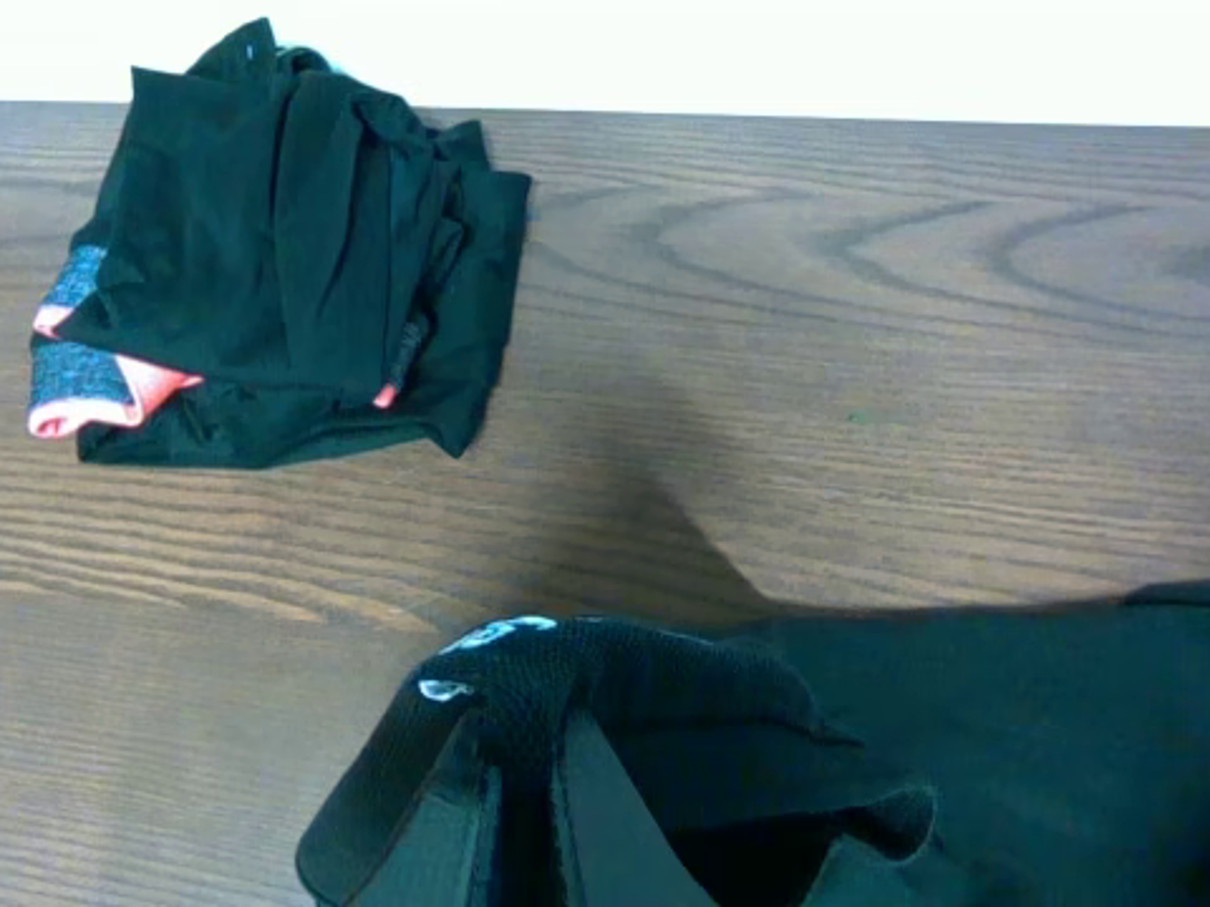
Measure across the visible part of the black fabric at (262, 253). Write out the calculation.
True span ≈ 22.8 cm
Endpoints: (81, 227), (513, 289)
Span in pixels = √((513 - 81)² + (289 - 227)²) = 436 px
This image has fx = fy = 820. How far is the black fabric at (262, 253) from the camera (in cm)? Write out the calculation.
Distance from the camera = focal length × true span / span in pixels = 820 × 22.8 / 436 = 42.9 cm
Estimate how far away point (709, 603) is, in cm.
41.2
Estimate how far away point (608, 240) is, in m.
0.503
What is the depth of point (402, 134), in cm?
42.8
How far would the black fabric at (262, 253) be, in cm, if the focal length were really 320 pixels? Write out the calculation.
Distance from the camera = focal length × true span / span in pixels = 320 × 22.8 / 436 = 16.7 cm
